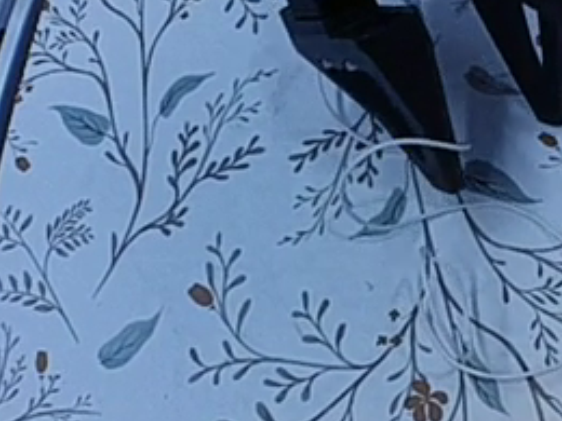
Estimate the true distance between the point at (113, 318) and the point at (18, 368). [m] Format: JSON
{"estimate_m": 0.045}
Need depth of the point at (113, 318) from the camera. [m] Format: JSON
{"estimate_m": 0.280}
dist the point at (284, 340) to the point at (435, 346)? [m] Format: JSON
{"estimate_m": 0.055}
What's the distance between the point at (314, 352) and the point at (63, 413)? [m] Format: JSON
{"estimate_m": 0.099}
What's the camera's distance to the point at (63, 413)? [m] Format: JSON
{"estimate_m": 0.268}
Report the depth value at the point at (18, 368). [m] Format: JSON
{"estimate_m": 0.278}
